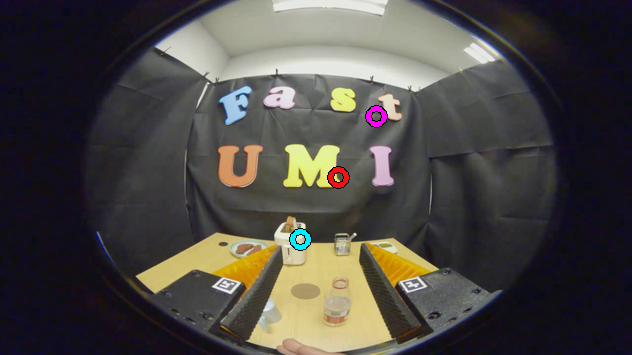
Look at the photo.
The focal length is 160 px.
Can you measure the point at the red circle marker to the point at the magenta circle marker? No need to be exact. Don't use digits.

Sixty centimetres

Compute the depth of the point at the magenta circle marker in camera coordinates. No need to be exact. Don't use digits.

One hundred two centimetres

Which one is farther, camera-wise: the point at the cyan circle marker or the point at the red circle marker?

The point at the red circle marker

